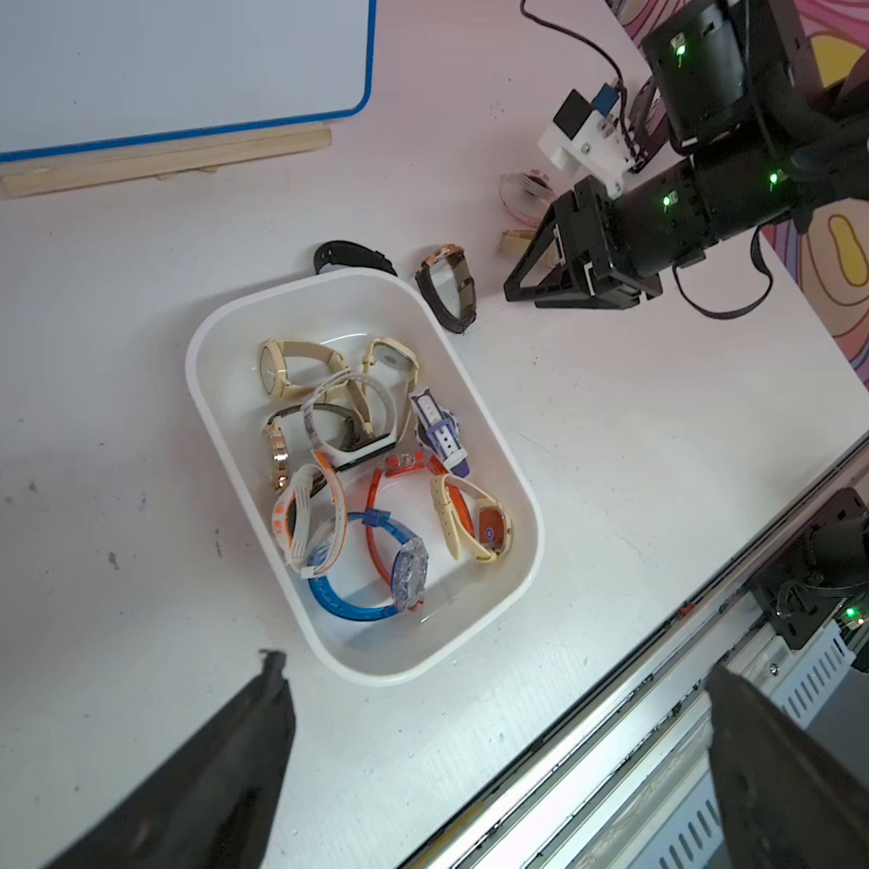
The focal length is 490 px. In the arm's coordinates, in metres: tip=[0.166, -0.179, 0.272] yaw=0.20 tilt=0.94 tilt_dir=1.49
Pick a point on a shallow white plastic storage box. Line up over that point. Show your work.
Shallow white plastic storage box: pixel (399, 665)
Where the gripper would land: (366, 674)
Offset right in the image ~ 0.019 m
Offset up in the image ~ 0.004 m
Image right, in the arm's axes = (cos(yaw), sin(yaw)) = (cos(0.20), sin(0.20)) = (0.980, 0.199)
Image up, in the arm's axes = (-sin(yaw), cos(yaw)) = (-0.199, 0.980)
Move = offset right * image right + offset up * image up = 0.019 * (0.980, 0.199) + 0.004 * (-0.199, 0.980) = (0.018, 0.008) m
New position = tip + move = (0.166, -0.179) + (0.018, 0.008) = (0.184, -0.171) m
Distance to move = sqrt(0.018**2 + 0.008**2) = 0.01970 m
Lined up already (within 0.02 m)? 0.01970 < 0.02, so yes
